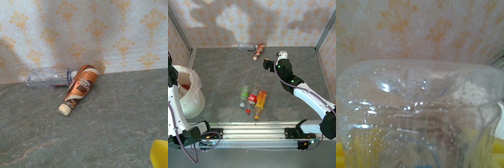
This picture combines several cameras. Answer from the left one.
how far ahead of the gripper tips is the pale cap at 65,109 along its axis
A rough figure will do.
I'd say 12 inches.

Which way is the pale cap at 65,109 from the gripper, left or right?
Left.

